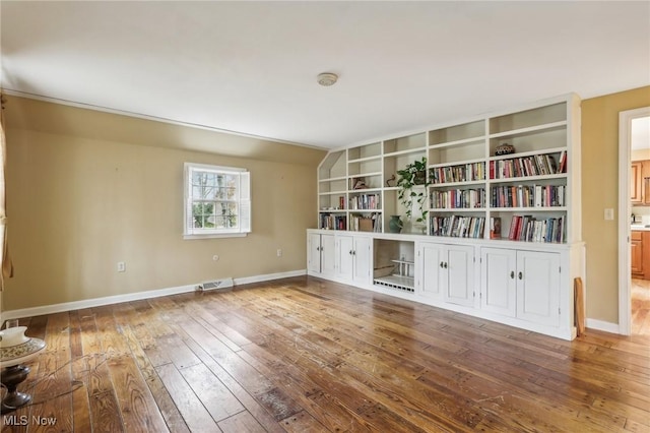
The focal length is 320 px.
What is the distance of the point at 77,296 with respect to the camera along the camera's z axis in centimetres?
390

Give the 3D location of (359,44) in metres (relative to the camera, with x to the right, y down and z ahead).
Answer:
(0.23, -1.18, 2.20)

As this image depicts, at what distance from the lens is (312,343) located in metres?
2.86

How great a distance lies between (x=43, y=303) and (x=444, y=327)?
4.47 m

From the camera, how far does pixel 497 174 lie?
3.63 meters

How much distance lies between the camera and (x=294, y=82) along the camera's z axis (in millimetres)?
2857

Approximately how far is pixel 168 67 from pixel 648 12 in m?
3.19

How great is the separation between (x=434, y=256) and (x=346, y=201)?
2.04 m

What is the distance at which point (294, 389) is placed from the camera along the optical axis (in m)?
2.11

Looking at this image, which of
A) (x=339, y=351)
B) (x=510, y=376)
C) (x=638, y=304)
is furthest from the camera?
(x=638, y=304)

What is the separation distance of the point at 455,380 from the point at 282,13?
2603 mm

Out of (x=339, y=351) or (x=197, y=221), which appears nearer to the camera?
(x=339, y=351)

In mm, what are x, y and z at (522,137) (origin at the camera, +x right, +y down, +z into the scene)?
(2263, -902, 3674)

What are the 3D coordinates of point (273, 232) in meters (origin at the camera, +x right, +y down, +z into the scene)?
(-0.91, 0.28, 5.67)

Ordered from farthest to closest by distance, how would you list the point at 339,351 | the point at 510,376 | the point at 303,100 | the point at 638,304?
1. the point at 638,304
2. the point at 303,100
3. the point at 339,351
4. the point at 510,376

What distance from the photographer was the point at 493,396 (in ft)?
6.63

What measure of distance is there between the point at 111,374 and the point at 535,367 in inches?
123

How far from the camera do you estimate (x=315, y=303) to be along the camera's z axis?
162 inches

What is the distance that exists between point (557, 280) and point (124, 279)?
16.3ft

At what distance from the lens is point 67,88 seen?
3002 mm

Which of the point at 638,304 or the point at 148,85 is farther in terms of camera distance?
the point at 638,304

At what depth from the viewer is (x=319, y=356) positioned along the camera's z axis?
260 cm
